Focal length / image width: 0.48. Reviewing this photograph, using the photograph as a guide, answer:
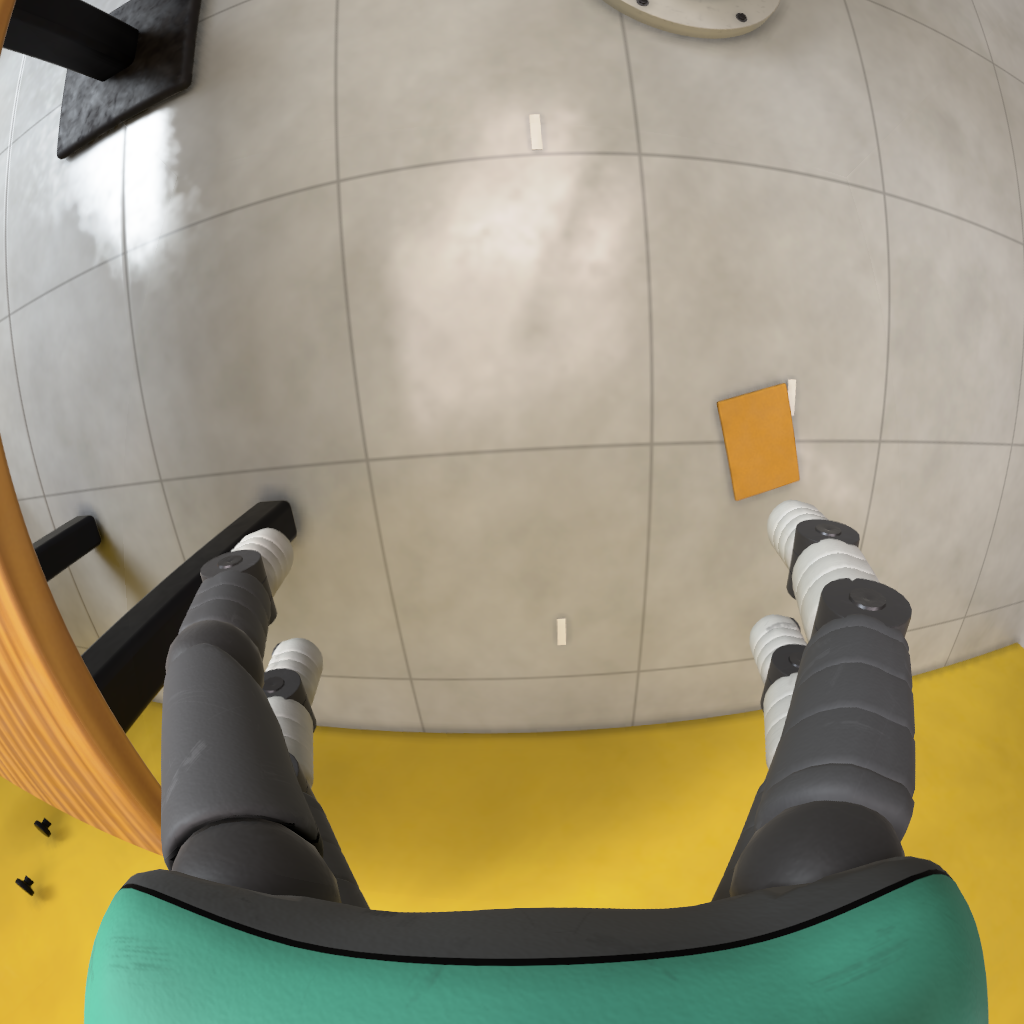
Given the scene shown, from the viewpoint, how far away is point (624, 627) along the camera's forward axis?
1.16 meters

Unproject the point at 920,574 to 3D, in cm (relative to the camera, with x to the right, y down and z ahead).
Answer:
(118.7, 18.2, 108.9)

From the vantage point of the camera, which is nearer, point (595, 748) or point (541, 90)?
point (541, 90)

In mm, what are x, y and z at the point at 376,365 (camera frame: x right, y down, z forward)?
(-274, -296, 947)

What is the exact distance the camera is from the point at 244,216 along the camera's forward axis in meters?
0.82

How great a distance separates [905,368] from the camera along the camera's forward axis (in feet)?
2.90

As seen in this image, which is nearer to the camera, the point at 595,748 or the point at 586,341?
the point at 586,341

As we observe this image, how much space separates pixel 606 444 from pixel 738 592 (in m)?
0.51

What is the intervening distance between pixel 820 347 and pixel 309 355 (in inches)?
43.02

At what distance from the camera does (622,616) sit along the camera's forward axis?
1.15 m

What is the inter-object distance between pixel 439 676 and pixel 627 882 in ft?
2.29

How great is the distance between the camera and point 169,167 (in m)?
0.76

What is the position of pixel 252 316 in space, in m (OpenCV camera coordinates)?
(-0.557, -0.420, 0.907)

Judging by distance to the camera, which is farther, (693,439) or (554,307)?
(693,439)

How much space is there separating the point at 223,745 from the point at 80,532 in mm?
1553

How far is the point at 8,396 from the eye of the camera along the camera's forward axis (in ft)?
3.17

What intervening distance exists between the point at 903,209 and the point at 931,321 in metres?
0.28

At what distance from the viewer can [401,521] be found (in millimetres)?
1075

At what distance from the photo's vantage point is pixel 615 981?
0.02 m

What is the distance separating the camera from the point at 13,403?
38.35 inches

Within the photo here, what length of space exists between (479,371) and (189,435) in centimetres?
72.2
